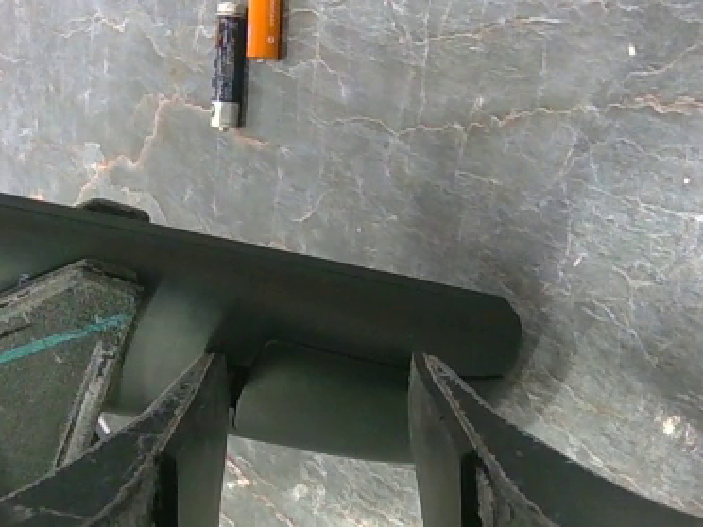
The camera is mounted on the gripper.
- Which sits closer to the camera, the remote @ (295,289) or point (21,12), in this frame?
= remote @ (295,289)
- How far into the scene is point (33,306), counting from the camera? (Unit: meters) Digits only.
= 0.13
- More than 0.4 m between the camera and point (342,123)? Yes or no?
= No.
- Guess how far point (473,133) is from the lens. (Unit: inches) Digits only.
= 7
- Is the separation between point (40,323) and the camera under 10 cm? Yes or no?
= No.
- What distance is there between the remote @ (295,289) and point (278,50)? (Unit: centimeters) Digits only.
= 12
